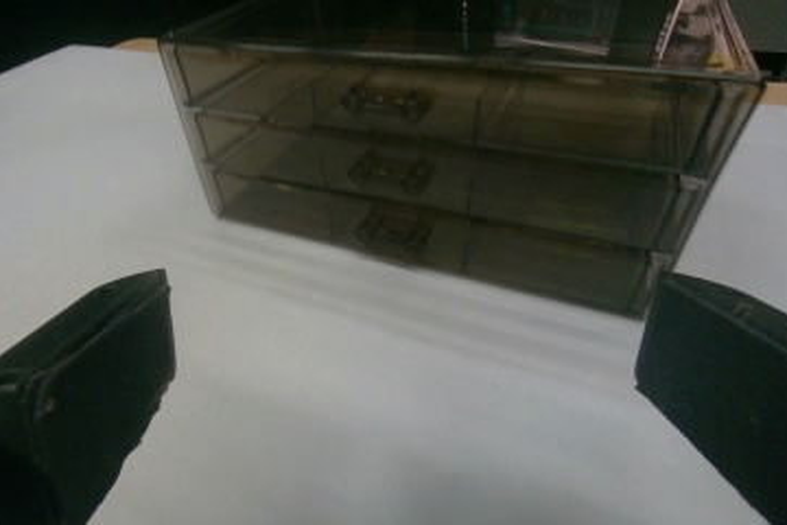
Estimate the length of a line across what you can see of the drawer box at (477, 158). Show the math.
True size ≈ 23.6 cm
Opposite edges: (193, 158), (726, 158)
Size in pixels = 726 - 193 = 533 px
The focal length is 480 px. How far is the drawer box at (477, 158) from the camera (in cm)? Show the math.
Distance from the camera = focal length × true size / size in pixels = 480 × 23.6 / 533 = 21.3 cm
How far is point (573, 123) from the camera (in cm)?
16.7
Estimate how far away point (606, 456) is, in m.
0.163
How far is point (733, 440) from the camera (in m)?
0.072
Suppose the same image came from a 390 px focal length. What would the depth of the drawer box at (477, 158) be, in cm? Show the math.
Distance from the camera = focal length × true size / size in pixels = 390 × 23.6 / 533 = 17.3 cm
